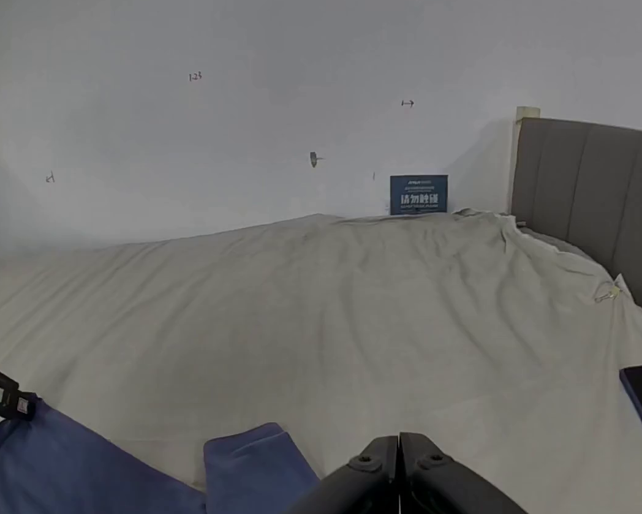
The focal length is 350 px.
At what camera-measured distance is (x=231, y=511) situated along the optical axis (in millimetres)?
249

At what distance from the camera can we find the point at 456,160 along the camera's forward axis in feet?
3.182

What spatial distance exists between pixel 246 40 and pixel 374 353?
2.981ft

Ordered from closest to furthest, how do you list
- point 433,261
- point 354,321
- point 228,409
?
1. point 228,409
2. point 354,321
3. point 433,261

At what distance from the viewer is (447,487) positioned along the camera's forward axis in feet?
0.212

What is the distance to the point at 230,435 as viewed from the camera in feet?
1.072

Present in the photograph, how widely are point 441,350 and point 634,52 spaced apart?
130.2cm

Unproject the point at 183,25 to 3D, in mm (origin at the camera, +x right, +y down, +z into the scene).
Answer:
(-442, -673, 854)

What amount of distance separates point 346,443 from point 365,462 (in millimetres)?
257

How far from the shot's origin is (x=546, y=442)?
0.252 metres

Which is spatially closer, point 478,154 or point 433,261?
point 433,261

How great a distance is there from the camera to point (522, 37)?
0.799 meters

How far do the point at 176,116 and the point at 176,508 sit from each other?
100.0cm

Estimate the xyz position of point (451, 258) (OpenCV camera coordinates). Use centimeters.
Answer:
(25.2, 0.2, 64.5)

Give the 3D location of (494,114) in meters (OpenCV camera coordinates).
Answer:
(0.497, -0.444, 0.906)

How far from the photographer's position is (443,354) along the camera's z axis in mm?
400

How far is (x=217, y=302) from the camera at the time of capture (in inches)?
23.42

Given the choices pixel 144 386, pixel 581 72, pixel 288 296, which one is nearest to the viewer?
pixel 144 386

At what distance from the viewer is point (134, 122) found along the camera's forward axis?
0.968 meters

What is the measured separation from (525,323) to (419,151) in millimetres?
683

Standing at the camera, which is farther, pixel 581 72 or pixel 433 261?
pixel 581 72

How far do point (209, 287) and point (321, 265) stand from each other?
22.4cm

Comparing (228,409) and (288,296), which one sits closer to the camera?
(228,409)
